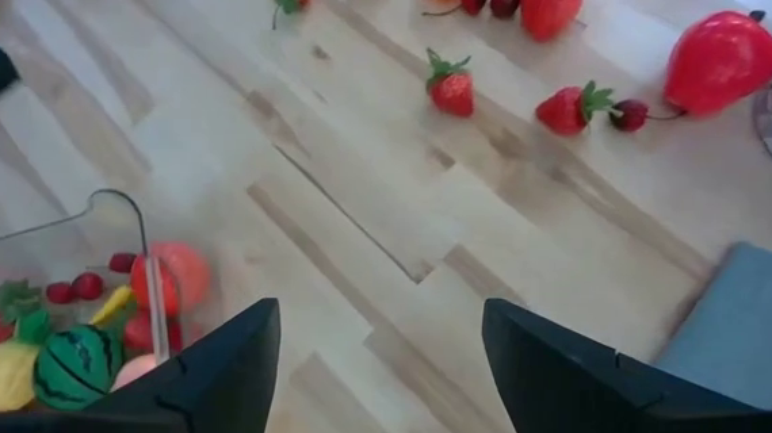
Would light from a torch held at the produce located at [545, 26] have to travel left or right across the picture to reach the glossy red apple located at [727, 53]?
Right.

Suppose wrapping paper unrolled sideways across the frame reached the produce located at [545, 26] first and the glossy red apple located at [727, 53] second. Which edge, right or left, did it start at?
Left.

